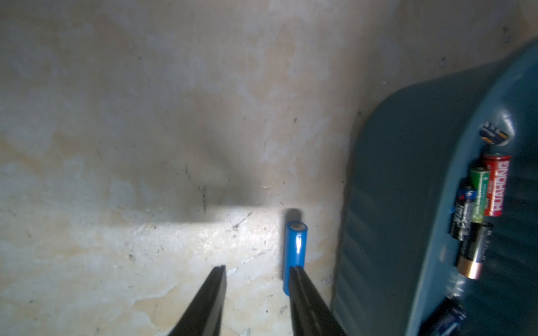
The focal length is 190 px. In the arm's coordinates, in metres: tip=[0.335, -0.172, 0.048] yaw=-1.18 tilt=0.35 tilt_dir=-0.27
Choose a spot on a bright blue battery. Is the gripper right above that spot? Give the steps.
Bright blue battery: at (296, 228)
Going straight down, the gripper lands at: (253, 237)
Error right in the image ≈ 0.027 m
Error up in the image ≈ 0.008 m
Image right, in the arm's axes = (cos(yaw), sin(yaw)) = (cos(-1.18), sin(-1.18)) = (0.381, -0.925)
Image up, in the arm's axes = (-sin(yaw), cos(yaw)) = (0.925, 0.381)
Move = error right · image right + error up · image up = 0.027 · (0.381, -0.925) + 0.008 · (0.925, 0.381) = (0.018, -0.022) m
New position = tip + move = (0.335, -0.172) + (0.018, -0.022) = (0.353, -0.194) m
Distance to move = √(0.018² + (-0.022)²) = 0.028 m
Lined up (within 0.02 m)? 0.028 ≥ 0.02, so no
